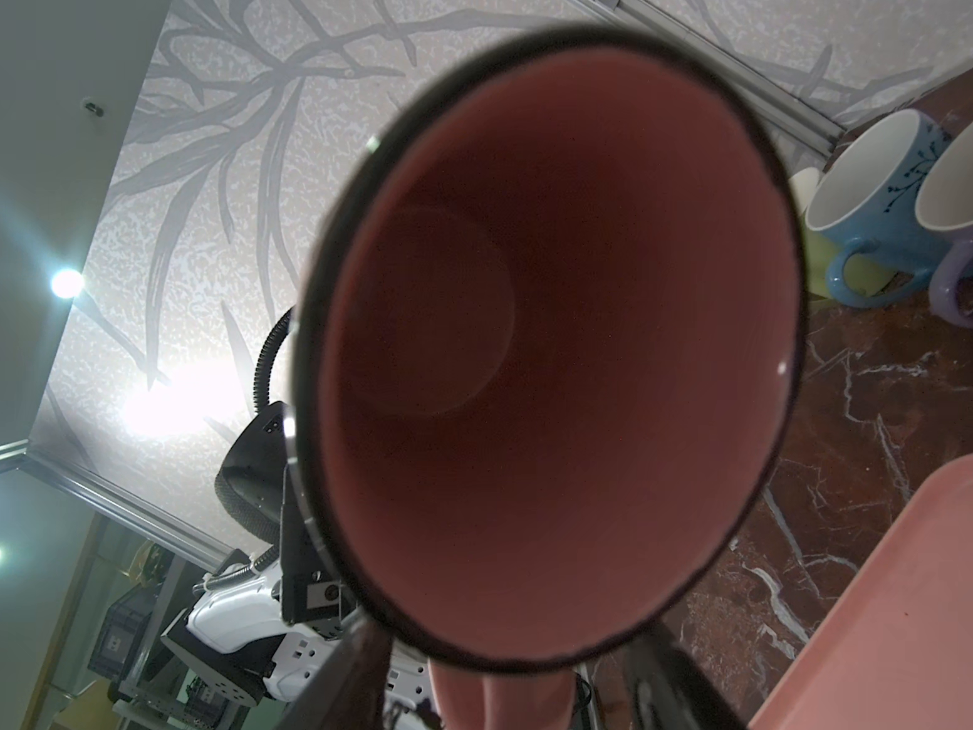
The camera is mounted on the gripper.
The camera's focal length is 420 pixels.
1. Because of the blue mug at column 861, row 207, which side of the frame is the risky lane, left or right?
right
2. If the goal is to get the pink tray at column 962, row 651 nearer the photo's vertical midline, should I tap its right or left side?
right
3. If the blue mug at column 861, row 207 slid sideways at a constant speed, which way, left or right, would get it out of the photo later?
left
